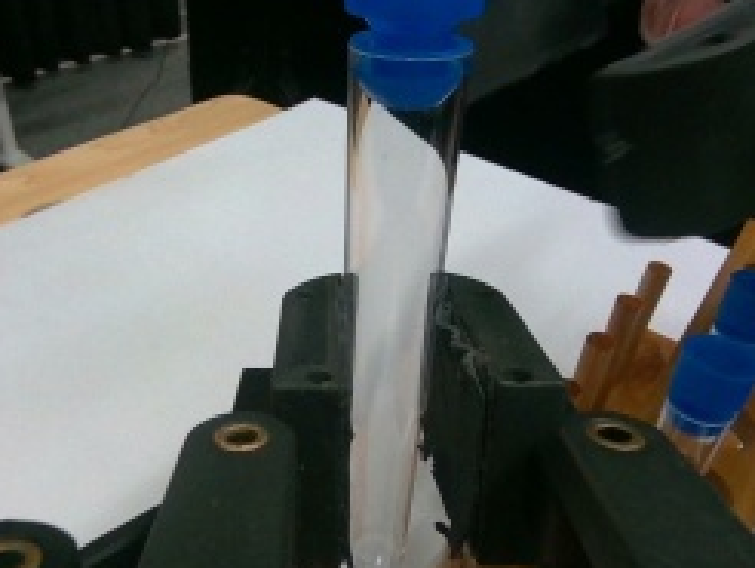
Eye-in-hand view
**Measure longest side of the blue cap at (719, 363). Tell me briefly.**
The object referred to as the blue cap at (719, 363) is roughly 23 mm long.

